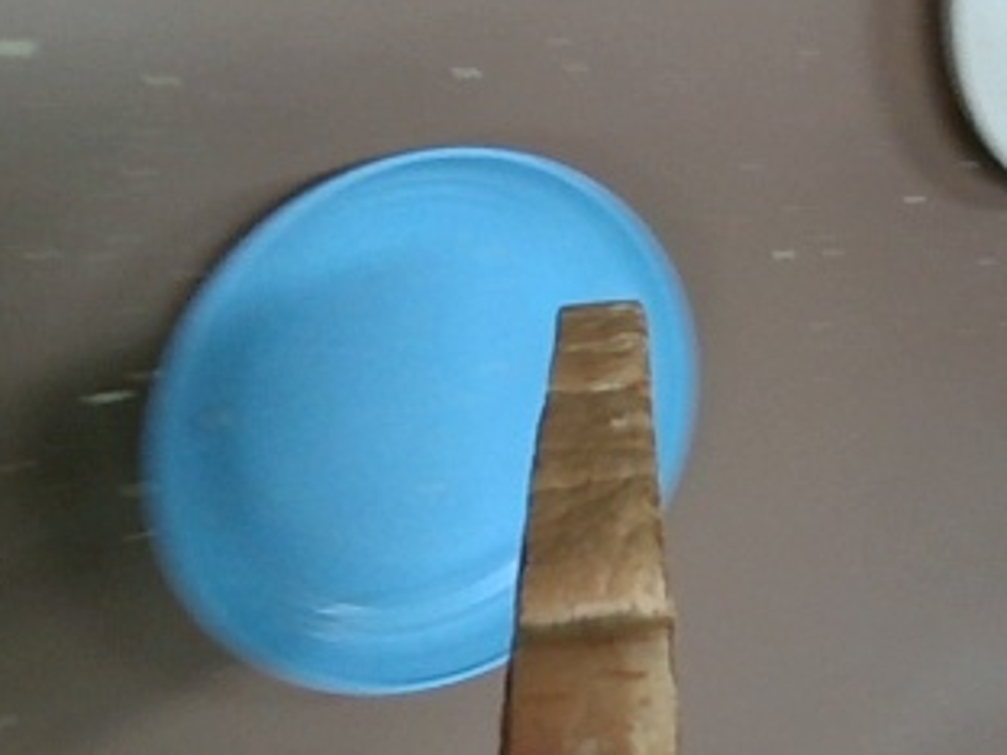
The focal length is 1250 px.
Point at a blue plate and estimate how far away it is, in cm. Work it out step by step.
Location: (353, 382)
Opposite edges: (200, 622), (617, 205)
Size in the image = sqrt((617 - 200)^2 + (622 - 205)^2) = 590 px
Actual size ≈ 20.0 cm
Depth = focal length * actual size / size in the image = 1250 * 20.0 / 590 = 42.4 cm
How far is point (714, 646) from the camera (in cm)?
57.3
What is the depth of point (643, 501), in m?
0.160
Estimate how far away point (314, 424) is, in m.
0.427
